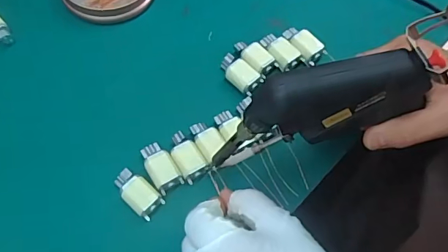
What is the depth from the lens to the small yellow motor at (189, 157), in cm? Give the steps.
Opposite edges: (173, 135), (201, 175)
True size parallel to the image plane ≈ 3.7 cm
Size in the image = √((201 - 173)² + (175 - 135)²) = 49 px
Focal length ≈ 440 px
Depth = focal length · true size / size in the image = 440 · 3.7 / 49 = 33.2 cm
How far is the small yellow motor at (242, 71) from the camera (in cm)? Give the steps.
Opposite edges: (223, 58), (257, 85)
True size parallel to the image plane ≈ 3.6 cm
Size in the image = √((257 - 223)² + (85 - 58)²) = 43 px
Depth = focal length · true size / size in the image = 440 · 3.6 / 43 = 36.8 cm
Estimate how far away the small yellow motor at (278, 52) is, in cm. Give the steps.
Opposite edges: (269, 34), (295, 67)
True size parallel to the image plane ≈ 3.6 cm
Size in the image = √((295 - 269)² + (67 - 34)²) = 42 px
Depth = focal length · true size / size in the image = 440 · 3.6 / 42 = 37.7 cm
